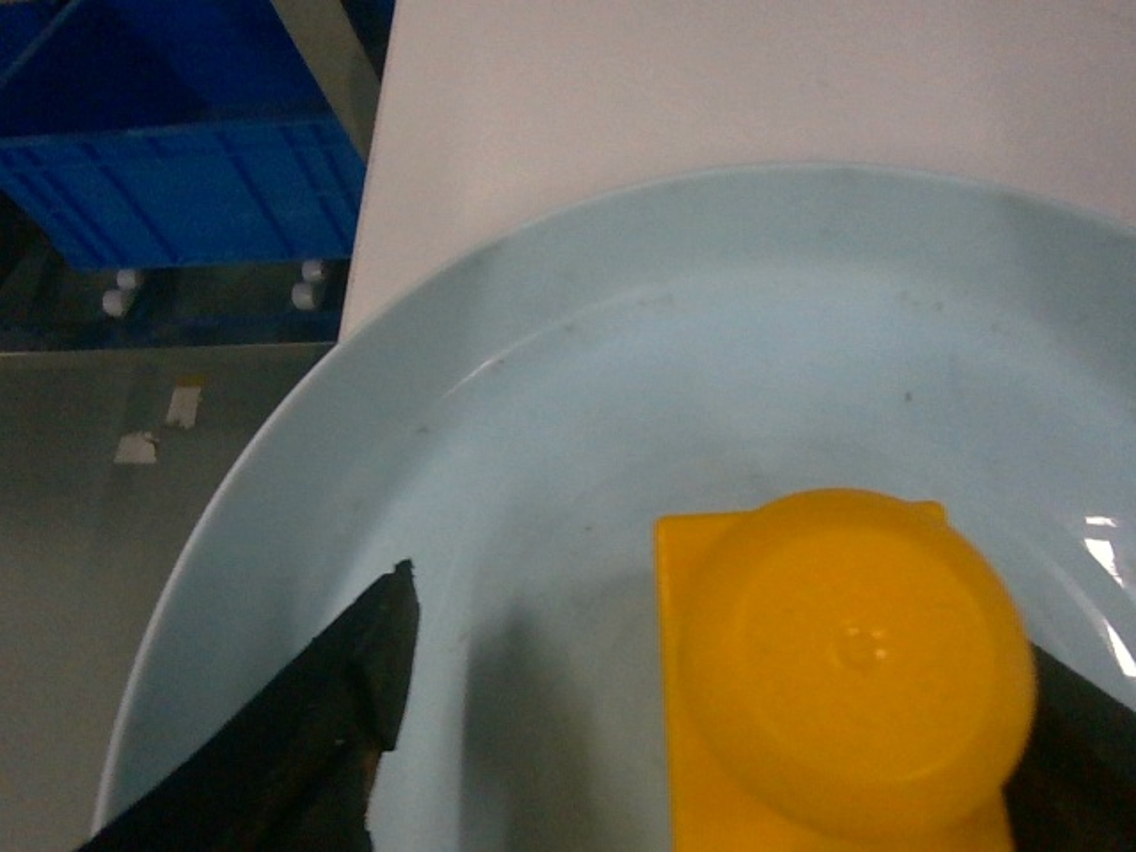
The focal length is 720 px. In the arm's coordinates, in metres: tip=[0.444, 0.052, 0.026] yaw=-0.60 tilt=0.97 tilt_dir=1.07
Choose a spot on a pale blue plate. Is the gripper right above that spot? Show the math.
Pale blue plate: at (586, 355)
Going straight down, the gripper lands at: (642, 602)
Gap right in the picture ≈ -0.008 m
Gap up in the picture ≈ 0.045 m
Picture right, in the arm's axes = (cos(yaw), sin(yaw)) = (cos(-0.60), sin(-0.60)) = (0.825, -0.565)
Picture up, in the arm's axes = (-sin(yaw), cos(yaw)) = (0.565, 0.825)
Move = gap right × picture right + gap up × picture up = -0.008 × (0.825, -0.565) + 0.045 × (0.565, 0.825) = (0.019, 0.042) m
Goal = tip + move = (0.444, 0.052) + (0.019, 0.042) = (0.463, 0.094) m
Distance to move = √(0.019² + 0.042²) = 0.046 m
Lined up (within 0.02 m)? 0.046 ≥ 0.02, so no
